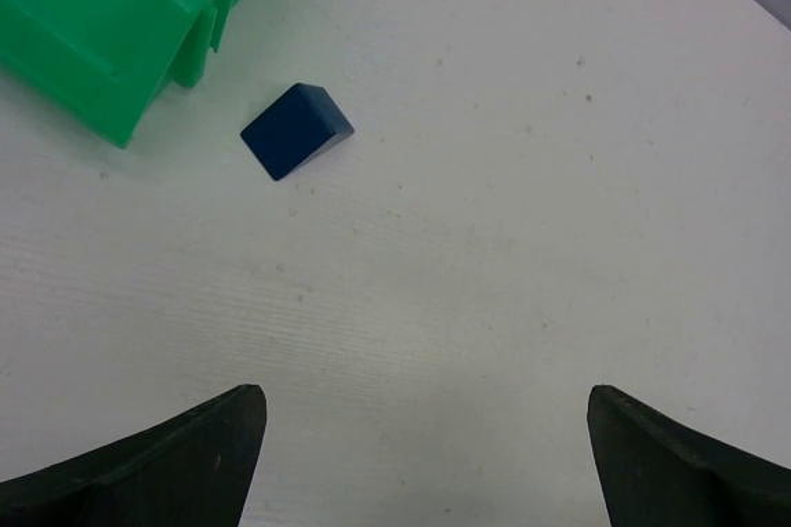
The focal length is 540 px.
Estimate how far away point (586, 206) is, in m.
0.39
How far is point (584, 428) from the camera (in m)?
0.36
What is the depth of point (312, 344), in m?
0.28
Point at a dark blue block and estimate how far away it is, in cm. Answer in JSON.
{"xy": [301, 123], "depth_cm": 26.3}
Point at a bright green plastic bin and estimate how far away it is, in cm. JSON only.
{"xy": [102, 54], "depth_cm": 19.8}
